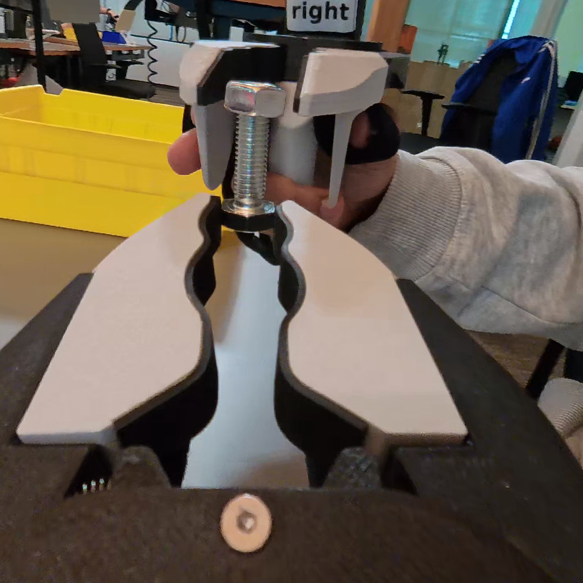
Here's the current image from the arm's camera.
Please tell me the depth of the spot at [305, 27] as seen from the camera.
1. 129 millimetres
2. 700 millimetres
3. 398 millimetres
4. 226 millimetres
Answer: 4
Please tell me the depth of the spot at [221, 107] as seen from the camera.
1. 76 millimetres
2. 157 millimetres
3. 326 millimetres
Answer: 2
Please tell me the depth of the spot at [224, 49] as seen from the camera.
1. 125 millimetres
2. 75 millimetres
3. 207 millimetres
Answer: 1
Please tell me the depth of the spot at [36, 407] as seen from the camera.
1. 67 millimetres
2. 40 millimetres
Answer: 1
